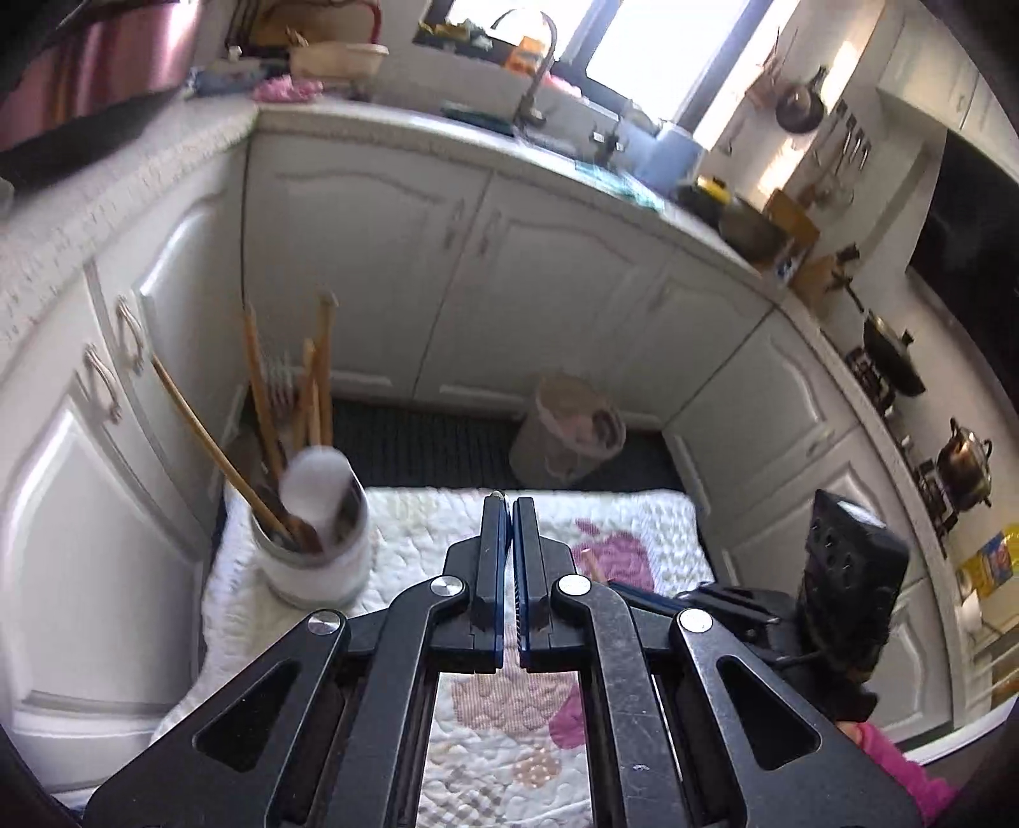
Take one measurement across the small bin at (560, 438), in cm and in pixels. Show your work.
Real size ~ 23.7 cm
Opposite edges: (524, 421), (611, 457)
Size in the image = sqrt((611 - 524)**2 + (457 - 421)**2) = 94 px
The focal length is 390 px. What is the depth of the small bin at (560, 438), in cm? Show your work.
Depth = focal length * real size / size in the image = 390 * 23.7 / 94 = 98.3 cm
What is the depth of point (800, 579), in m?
0.79
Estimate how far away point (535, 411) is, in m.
0.96
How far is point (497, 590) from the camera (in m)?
0.08
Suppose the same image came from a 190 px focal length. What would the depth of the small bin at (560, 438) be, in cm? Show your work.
Depth = focal length * real size / size in the image = 190 * 23.7 / 94 = 47.9 cm
